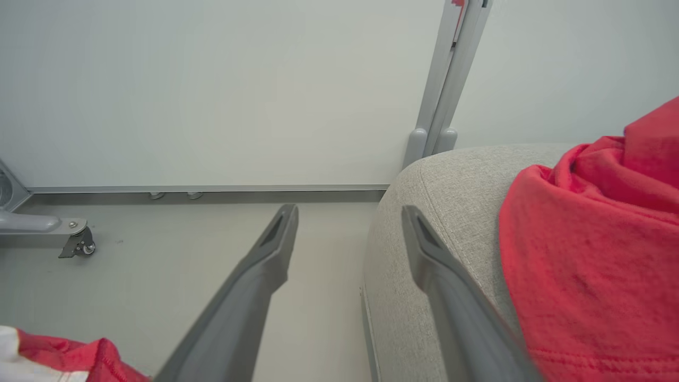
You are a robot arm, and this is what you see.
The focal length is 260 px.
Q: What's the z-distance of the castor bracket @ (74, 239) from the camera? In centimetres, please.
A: about 48.9 cm
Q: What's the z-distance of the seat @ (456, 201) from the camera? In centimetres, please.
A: about 23.4 cm
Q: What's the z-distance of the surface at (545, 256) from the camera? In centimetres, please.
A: about 13.9 cm
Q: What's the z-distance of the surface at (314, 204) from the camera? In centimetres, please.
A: about 66.3 cm
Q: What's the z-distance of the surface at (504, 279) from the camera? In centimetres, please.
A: about 17.2 cm
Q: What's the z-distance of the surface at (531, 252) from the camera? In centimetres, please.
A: about 14.7 cm
